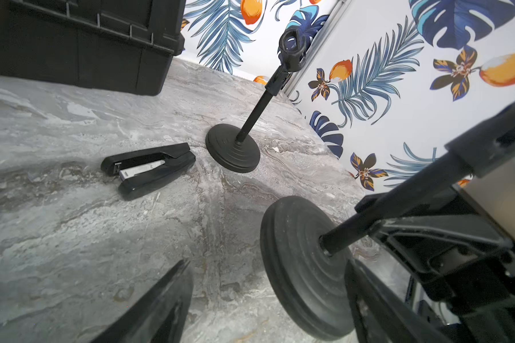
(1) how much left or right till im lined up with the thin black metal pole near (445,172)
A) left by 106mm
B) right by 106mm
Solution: B)
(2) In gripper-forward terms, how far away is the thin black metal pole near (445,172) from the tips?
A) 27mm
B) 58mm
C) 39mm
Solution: C)
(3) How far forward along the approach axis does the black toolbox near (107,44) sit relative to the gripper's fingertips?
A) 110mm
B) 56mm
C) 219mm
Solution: C)
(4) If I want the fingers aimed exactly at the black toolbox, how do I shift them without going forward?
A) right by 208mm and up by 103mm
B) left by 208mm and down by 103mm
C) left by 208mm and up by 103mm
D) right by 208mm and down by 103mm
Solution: C)
